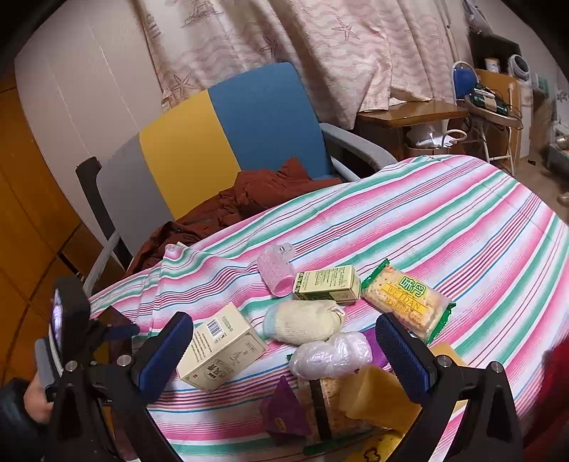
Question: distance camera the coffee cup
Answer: I don't see any coffee cup in this image.

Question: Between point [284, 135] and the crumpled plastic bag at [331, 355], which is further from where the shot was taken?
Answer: It's point [284, 135].

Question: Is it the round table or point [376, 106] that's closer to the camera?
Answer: I can't see the round table here.

